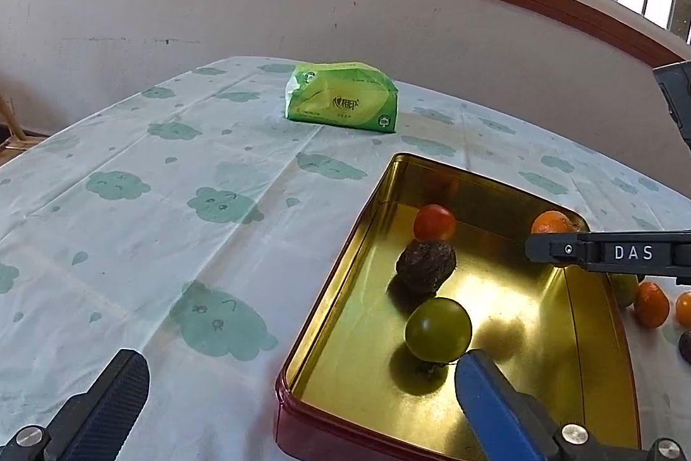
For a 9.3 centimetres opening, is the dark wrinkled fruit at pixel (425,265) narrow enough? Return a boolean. True
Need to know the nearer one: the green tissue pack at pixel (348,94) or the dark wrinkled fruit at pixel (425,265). The dark wrinkled fruit
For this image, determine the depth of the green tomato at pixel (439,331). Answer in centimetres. Approximately 19.0 centimetres
